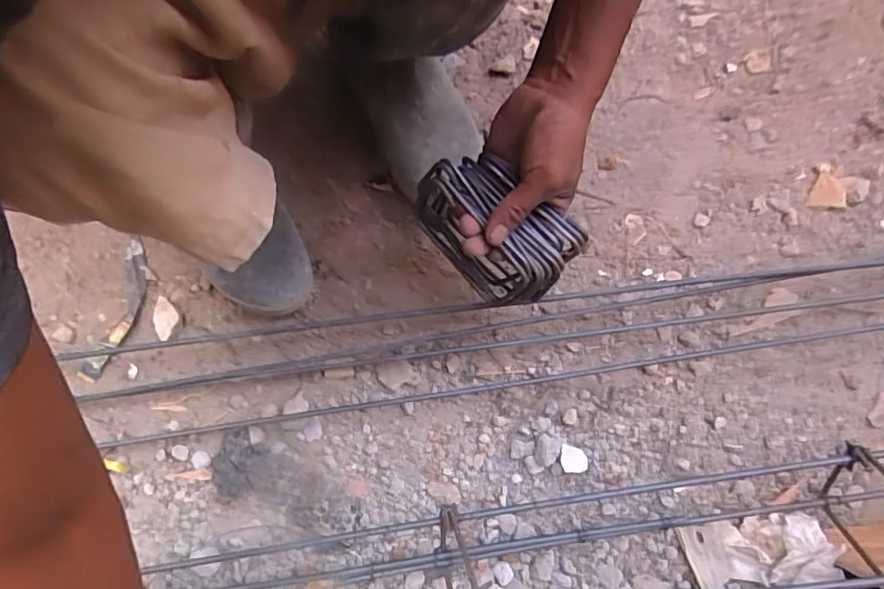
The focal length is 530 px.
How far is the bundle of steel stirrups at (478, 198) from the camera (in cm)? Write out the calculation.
Endpoints: (425, 173), (556, 283)
Real size ≈ 15.0 cm
Apparent size = √((556 − 425)² + (283 − 173)²) = 171 px
Distance = focal length × real size ÷ apparent size = 530 × 15.0 ÷ 171 = 46.5 cm
